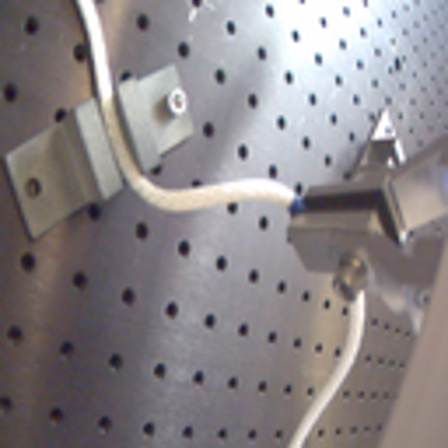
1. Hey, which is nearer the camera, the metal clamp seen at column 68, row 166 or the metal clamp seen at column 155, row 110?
The metal clamp seen at column 68, row 166.
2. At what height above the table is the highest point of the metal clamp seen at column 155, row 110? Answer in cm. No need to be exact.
Approximately 3 cm.
